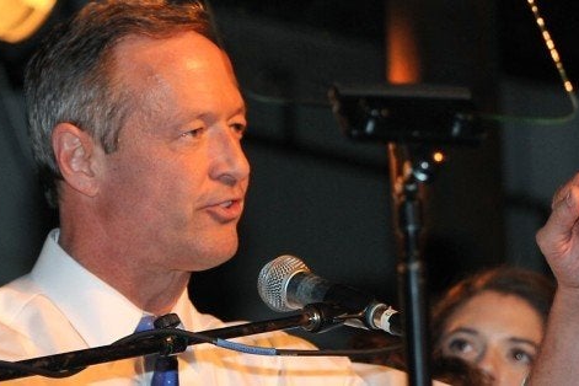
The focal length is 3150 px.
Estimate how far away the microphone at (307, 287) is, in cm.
439.5
